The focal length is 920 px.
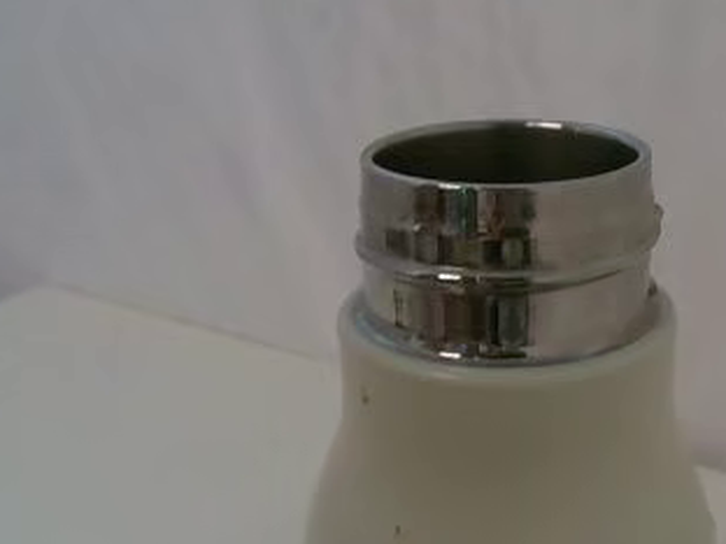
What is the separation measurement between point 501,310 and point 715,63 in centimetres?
32.8

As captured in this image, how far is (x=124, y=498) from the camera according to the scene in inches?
20.03

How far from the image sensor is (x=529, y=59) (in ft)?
1.490

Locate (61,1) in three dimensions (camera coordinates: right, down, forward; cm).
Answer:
(-19.5, -17.5, 65.7)

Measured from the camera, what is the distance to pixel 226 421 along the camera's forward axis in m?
0.586

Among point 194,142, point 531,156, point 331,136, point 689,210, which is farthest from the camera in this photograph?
point 194,142

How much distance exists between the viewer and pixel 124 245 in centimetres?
71.3

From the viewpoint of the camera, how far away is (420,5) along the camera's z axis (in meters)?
0.486

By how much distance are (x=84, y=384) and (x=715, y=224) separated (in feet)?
1.468

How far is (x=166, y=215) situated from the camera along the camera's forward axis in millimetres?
671

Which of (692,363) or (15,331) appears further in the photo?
(15,331)

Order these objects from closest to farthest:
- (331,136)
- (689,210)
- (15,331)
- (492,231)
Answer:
(492,231) < (689,210) < (331,136) < (15,331)

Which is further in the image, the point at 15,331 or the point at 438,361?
the point at 15,331

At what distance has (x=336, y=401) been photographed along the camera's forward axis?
0.602m

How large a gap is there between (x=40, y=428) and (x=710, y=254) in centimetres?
42.4

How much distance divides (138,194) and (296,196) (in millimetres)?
151

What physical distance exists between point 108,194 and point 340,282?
213mm

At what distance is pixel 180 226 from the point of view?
2.184ft

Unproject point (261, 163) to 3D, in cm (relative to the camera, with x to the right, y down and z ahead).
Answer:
(-6.1, -6.5, 59.5)

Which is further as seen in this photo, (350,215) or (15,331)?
(15,331)

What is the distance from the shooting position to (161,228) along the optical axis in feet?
2.230

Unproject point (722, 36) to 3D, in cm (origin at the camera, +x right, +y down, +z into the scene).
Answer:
(15.4, -10.1, 39.2)

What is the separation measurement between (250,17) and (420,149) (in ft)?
1.444
